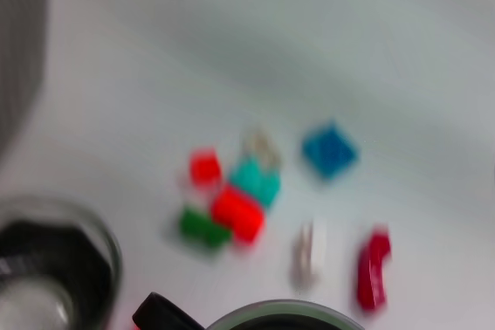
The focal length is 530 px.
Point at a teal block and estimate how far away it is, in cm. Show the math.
Position in the image: (260, 185)
Edges: (238, 166), (276, 193)
Size in pixels = √((276 - 238)² + (193 - 166)²) = 47 px
Real size ≈ 2.8 cm
Depth = focal length · real size / size in pixels = 530 · 2.8 / 47 = 31.6 cm
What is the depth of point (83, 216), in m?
0.252
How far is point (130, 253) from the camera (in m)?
0.291
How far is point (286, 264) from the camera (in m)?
0.318
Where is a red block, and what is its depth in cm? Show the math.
Position in the image: (235, 211)
Edges: (217, 199), (259, 229)
Size in pixels = √((259 - 217)² + (229 - 199)²) = 52 px
Real size ≈ 3.0 cm
Depth = focal length · real size / size in pixels = 530 · 3.0 / 52 = 30.6 cm
